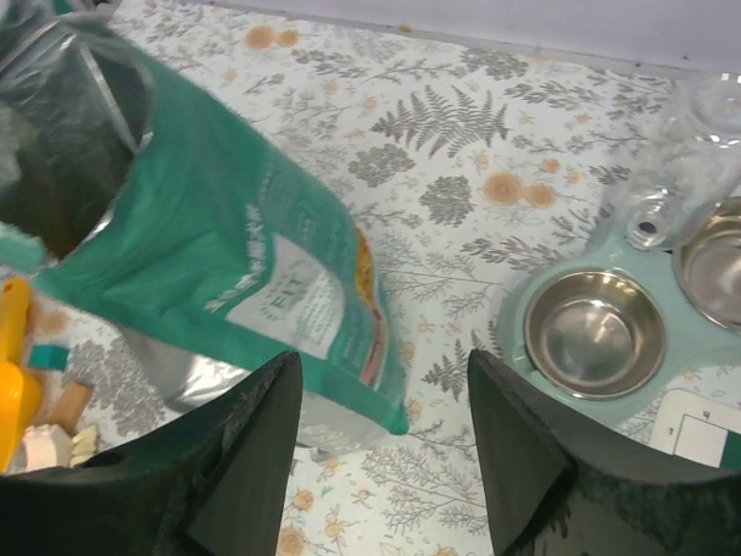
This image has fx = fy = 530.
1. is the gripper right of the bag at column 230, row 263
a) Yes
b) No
a
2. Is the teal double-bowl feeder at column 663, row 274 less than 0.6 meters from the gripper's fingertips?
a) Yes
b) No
a
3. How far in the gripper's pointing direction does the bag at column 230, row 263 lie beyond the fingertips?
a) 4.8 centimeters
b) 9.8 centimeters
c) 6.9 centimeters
c
